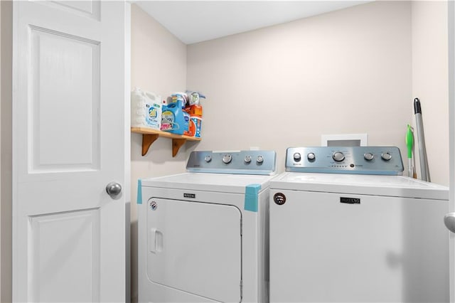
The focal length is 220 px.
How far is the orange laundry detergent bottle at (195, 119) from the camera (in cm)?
210.7
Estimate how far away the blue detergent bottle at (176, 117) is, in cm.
182.2
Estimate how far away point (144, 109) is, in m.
1.603
